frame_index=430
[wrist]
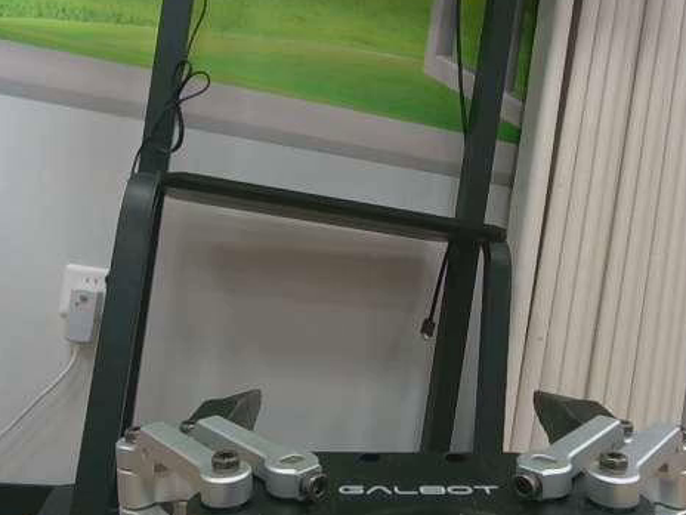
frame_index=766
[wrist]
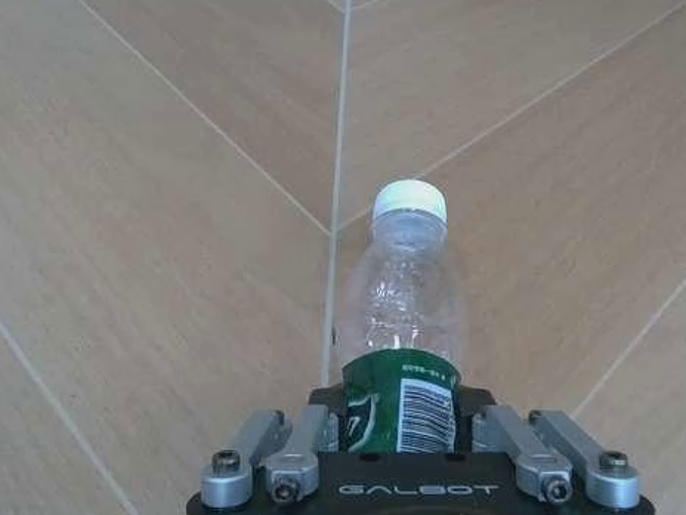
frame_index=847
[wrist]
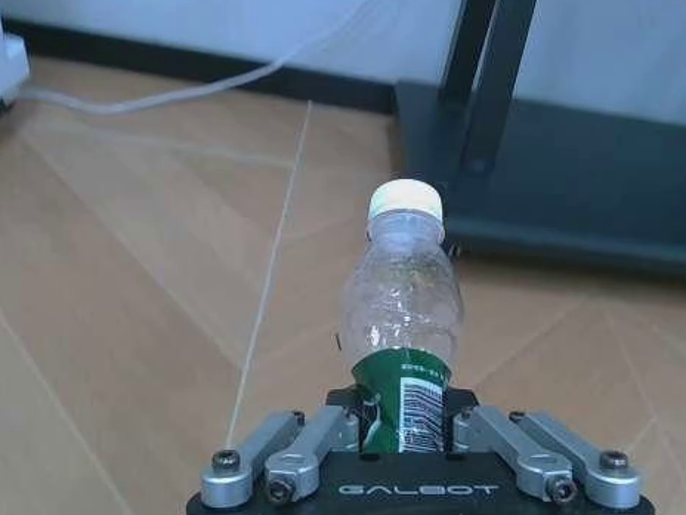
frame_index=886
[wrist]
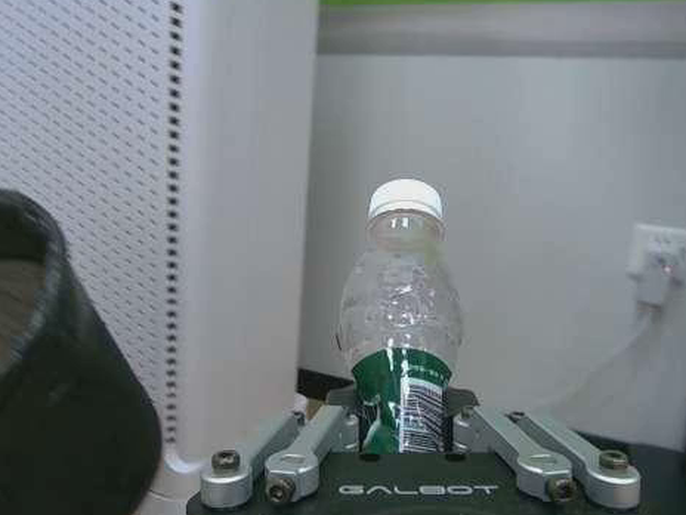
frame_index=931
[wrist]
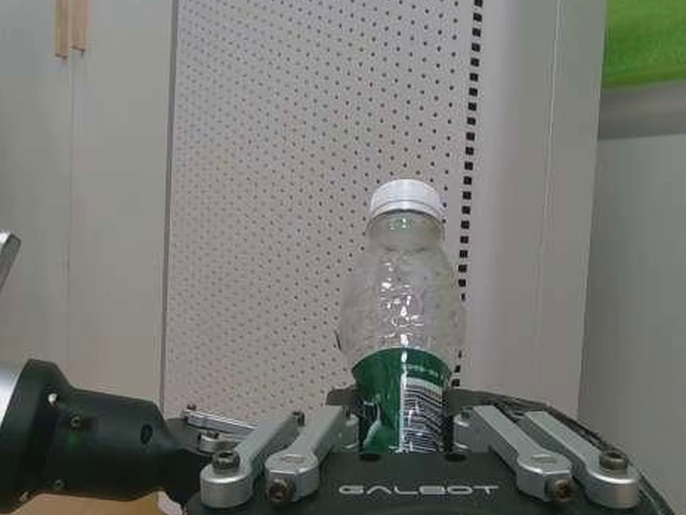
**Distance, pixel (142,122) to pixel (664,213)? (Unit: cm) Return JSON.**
{"value_cm": 89.1}

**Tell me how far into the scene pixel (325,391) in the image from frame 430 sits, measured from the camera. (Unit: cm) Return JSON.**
{"value_cm": 108.2}

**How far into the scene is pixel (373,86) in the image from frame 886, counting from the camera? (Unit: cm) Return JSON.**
{"value_cm": 107.8}

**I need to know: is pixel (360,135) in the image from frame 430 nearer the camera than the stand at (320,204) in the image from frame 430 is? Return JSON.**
{"value": false}

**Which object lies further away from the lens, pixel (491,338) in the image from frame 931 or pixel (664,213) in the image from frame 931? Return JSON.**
{"value": "pixel (664,213) in the image from frame 931"}

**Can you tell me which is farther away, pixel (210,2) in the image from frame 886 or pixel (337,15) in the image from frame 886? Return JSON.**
{"value": "pixel (337,15) in the image from frame 886"}

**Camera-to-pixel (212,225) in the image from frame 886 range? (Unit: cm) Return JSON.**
{"value_cm": 65.7}

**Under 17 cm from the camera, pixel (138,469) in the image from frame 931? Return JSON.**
{"value": false}

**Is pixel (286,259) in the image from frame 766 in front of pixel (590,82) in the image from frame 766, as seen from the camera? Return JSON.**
{"value": true}

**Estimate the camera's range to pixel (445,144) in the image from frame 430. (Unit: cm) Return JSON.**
{"value_cm": 110.8}

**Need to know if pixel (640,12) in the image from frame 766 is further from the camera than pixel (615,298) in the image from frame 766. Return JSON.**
{"value": true}

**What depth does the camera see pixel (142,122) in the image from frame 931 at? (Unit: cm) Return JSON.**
{"value_cm": 103.6}

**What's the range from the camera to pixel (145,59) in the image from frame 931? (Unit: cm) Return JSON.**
{"value_cm": 103.2}

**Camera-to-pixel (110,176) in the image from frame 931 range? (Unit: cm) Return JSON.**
{"value_cm": 112.5}

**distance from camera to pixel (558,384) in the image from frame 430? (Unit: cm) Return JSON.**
{"value_cm": 99.3}

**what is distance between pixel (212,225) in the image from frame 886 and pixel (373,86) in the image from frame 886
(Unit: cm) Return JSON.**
{"value_cm": 54.6}

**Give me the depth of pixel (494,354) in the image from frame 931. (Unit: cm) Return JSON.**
{"value_cm": 55.9}

